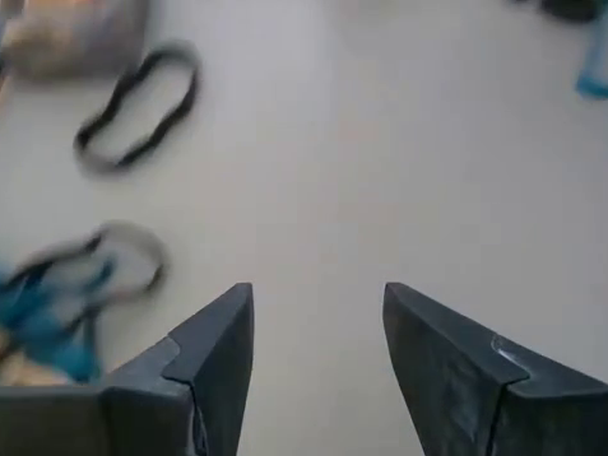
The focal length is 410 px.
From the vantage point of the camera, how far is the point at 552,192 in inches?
13.42

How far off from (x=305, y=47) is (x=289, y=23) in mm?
40

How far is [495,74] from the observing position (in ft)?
1.32

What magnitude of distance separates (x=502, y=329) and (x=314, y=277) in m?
0.13

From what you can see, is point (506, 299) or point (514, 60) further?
point (514, 60)

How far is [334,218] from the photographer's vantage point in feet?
1.07

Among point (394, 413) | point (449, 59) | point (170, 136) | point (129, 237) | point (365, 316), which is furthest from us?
point (449, 59)

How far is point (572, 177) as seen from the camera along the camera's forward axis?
1.144 feet

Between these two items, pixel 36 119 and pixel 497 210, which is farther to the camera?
pixel 36 119

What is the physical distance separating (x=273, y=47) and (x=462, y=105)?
19.1 centimetres

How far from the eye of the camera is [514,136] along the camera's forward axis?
0.37 m

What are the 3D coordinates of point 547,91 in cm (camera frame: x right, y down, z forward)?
(22.4, -12.7, 39.4)

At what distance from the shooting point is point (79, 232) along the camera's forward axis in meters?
0.31

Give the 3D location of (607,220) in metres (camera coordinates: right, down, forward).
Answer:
(0.233, -0.005, 0.330)

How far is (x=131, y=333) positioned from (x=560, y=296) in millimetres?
302

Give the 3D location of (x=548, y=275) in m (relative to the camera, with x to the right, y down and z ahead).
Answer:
(0.177, 0.035, 0.307)

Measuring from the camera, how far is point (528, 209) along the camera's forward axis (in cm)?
33.3

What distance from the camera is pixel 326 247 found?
0.31 metres

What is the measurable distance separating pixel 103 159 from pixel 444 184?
28.8 cm

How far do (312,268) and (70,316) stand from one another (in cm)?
17.6

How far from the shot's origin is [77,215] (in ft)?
1.05

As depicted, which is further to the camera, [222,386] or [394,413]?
[394,413]

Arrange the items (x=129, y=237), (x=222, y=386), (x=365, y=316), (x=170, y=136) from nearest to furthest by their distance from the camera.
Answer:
(x=222, y=386) < (x=365, y=316) < (x=129, y=237) < (x=170, y=136)
